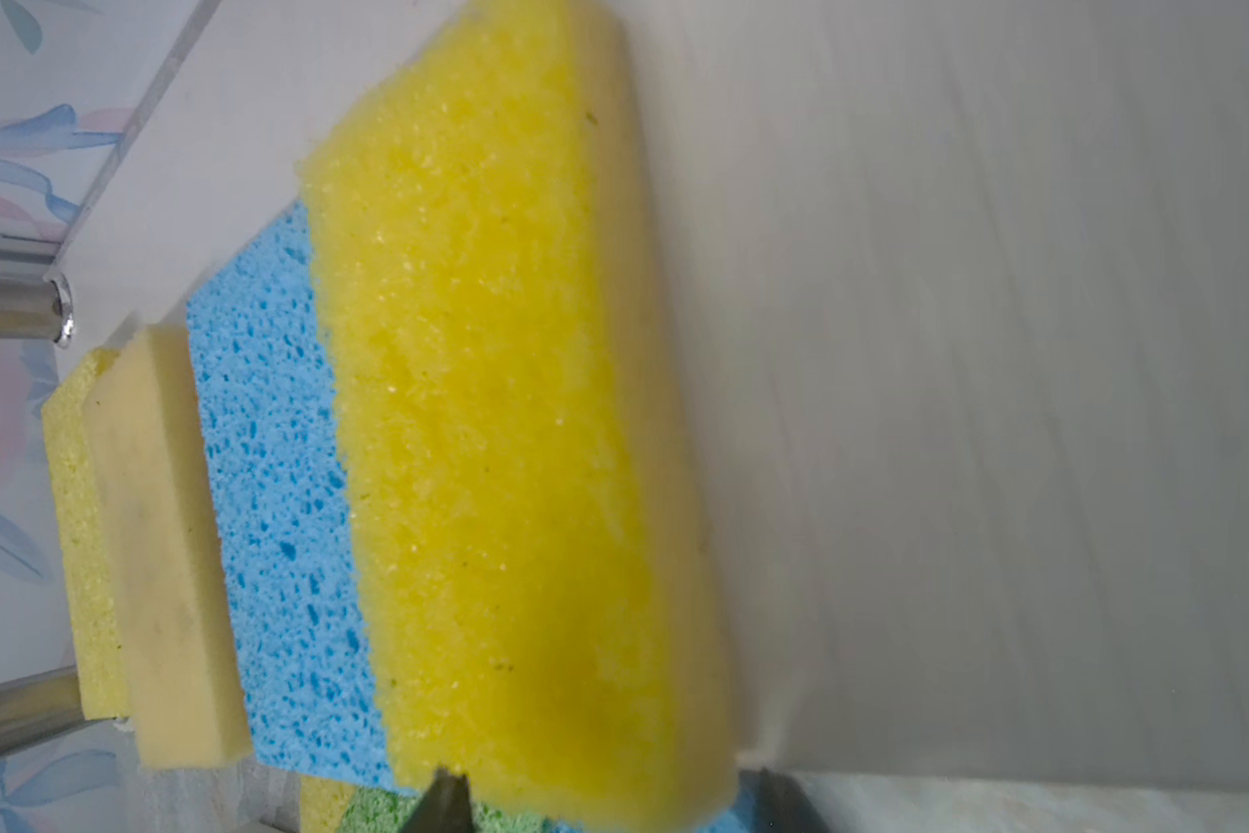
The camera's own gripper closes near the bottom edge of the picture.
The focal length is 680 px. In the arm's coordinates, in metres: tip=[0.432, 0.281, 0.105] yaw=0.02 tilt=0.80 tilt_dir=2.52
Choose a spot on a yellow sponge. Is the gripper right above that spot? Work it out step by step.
Yellow sponge: pixel (512, 451)
Going straight down, the gripper lands at: (605, 814)
Error right in the picture ≈ -0.016 m
Error up in the picture ≈ 0.046 m
Picture right, in the arm's axes = (cos(yaw), sin(yaw)) = (cos(0.02), sin(0.02)) = (1.000, 0.020)
Picture up, in the arm's axes = (-sin(yaw), cos(yaw)) = (-0.020, 1.000)
Move = error right × picture right + error up × picture up = -0.016 × (1.000, 0.020) + 0.046 × (-0.020, 1.000) = (-0.017, 0.046) m
New position = tip + move = (0.432, 0.281) + (-0.017, 0.046) = (0.415, 0.327) m
Distance to move = √((-0.017)² + 0.046²) = 0.049 m
Lined up (within 0.02 m)? 0.049 ≥ 0.02, so no
